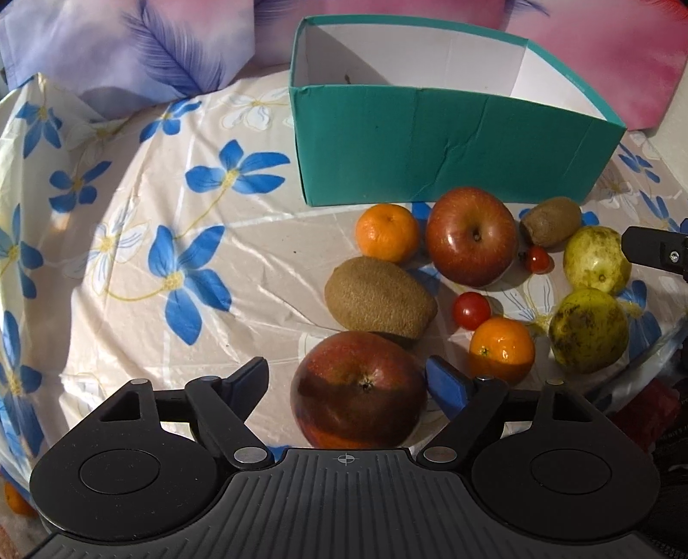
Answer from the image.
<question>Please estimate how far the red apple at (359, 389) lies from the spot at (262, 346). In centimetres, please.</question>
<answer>Roughly 9.0 centimetres.</answer>
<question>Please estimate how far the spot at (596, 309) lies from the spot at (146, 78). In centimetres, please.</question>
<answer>Roughly 54.9 centimetres.</answer>
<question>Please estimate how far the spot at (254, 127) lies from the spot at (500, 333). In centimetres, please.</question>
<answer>Roughly 31.5 centimetres.</answer>
